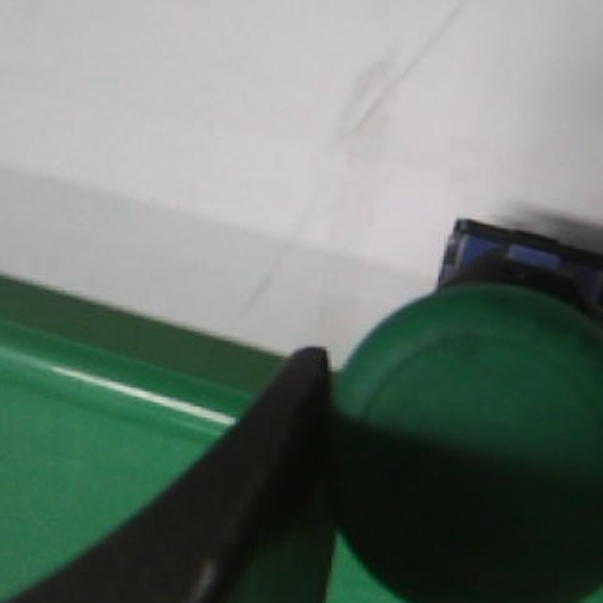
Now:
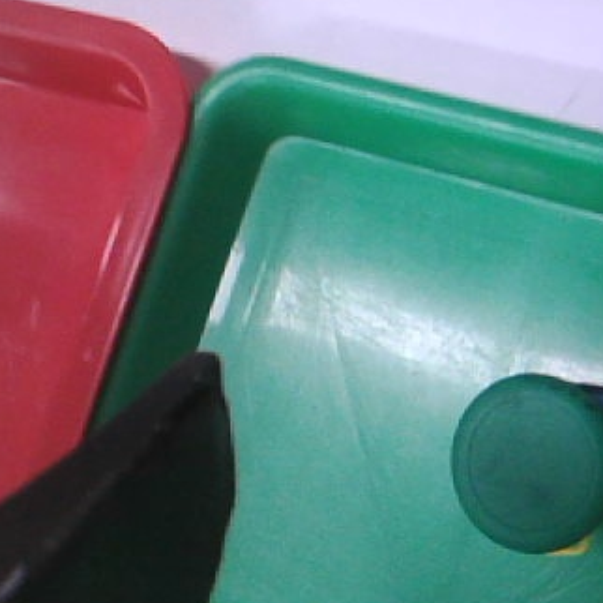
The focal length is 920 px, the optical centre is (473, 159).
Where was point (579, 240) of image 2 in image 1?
hidden
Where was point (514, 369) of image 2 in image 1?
out of view
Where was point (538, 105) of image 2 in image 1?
[215, 297]
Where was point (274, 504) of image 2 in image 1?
out of view
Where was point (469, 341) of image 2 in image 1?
out of view
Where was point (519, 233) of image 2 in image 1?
hidden
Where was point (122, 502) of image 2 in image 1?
on the gripper
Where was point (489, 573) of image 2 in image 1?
out of view
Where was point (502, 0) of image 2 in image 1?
[157, 126]
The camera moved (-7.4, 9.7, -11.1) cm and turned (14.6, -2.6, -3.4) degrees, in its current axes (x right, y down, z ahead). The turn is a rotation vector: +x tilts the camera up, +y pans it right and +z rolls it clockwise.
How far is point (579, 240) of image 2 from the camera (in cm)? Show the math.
Same point in image 1: hidden, so can't triangulate
Depth ≈ 29.3 cm
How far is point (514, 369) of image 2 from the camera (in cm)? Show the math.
Same point in image 1: out of view, so can't triangulate
Depth ≈ 28.7 cm
